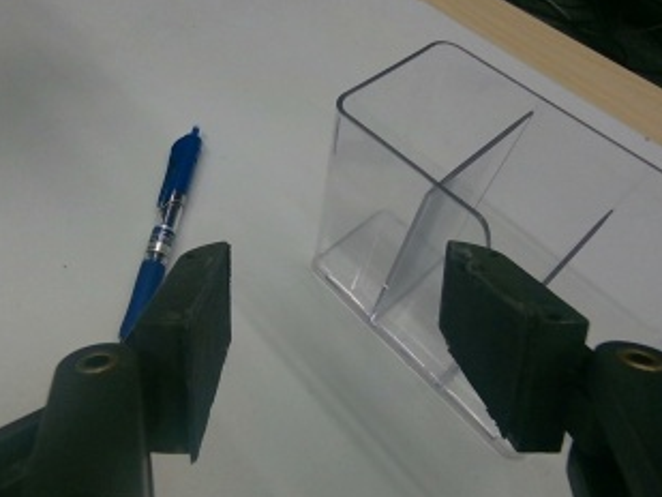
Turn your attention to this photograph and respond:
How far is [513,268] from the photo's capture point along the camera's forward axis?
8.9cm

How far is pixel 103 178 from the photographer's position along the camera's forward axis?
0.818ft

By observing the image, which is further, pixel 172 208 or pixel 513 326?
pixel 172 208

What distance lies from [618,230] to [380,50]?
229 mm

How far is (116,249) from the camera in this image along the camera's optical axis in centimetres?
22.6

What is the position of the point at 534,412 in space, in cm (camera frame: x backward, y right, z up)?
(-7.5, 3.2, -2.6)

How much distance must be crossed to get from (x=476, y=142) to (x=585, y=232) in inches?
2.07

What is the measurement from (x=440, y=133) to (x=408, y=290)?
2.70 inches

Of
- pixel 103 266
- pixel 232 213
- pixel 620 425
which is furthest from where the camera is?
pixel 232 213

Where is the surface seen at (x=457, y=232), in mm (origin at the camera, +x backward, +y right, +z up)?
(-141, 37, 5)

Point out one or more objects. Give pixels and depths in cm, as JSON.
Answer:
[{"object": "box", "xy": [399, 163], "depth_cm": 14.1}]

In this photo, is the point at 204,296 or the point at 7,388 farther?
the point at 7,388

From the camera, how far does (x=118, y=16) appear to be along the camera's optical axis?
332 millimetres

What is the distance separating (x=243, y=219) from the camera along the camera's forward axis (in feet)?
0.806

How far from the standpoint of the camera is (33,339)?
0.644ft

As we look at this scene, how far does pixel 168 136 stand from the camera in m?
0.272

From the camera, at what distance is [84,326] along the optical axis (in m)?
0.202

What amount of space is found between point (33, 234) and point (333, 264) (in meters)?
0.153
